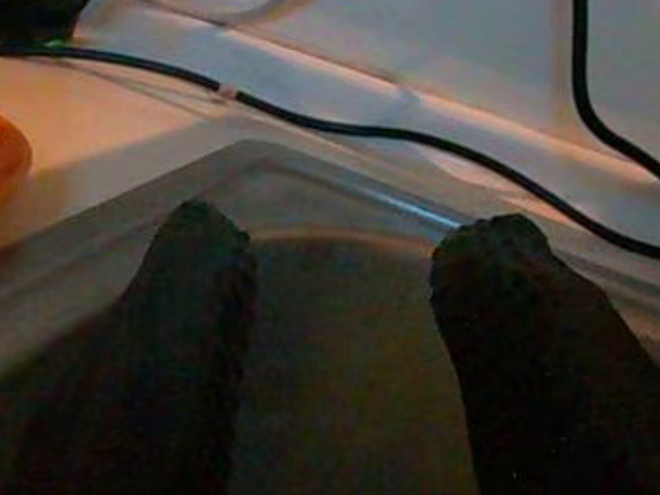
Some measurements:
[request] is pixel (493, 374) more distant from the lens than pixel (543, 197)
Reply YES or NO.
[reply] NO
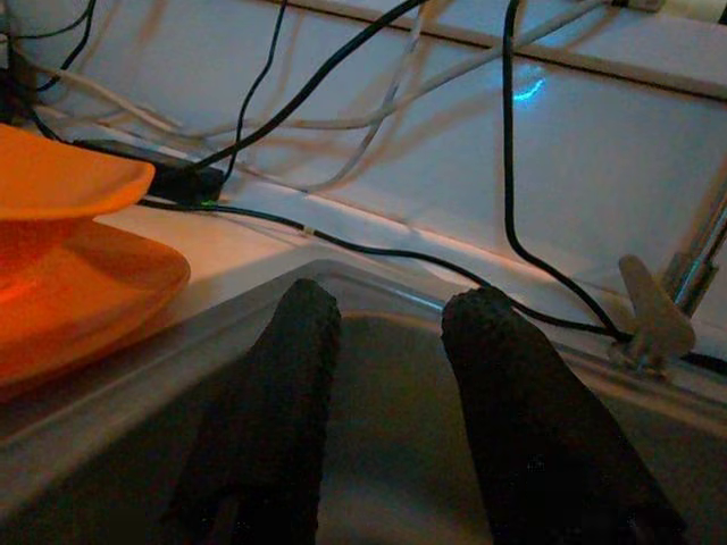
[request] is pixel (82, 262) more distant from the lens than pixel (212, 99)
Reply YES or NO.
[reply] NO
